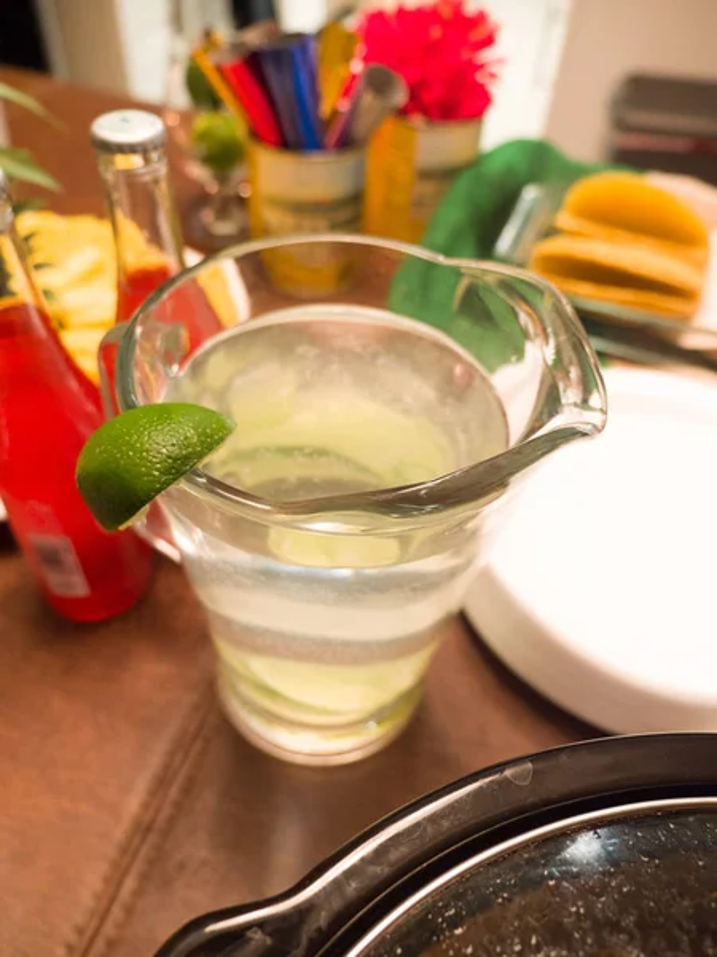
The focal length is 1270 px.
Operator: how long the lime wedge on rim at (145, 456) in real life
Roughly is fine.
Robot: About 61 mm.
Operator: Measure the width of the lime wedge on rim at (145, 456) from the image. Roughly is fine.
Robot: About 33 mm.
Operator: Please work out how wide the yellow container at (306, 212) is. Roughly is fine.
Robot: About 92 mm.
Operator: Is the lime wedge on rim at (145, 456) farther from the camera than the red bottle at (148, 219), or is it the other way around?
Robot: The red bottle.
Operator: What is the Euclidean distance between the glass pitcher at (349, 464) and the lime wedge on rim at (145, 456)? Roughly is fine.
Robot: About 132 mm.
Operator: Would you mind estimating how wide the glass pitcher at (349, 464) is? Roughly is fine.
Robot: About 187 mm.
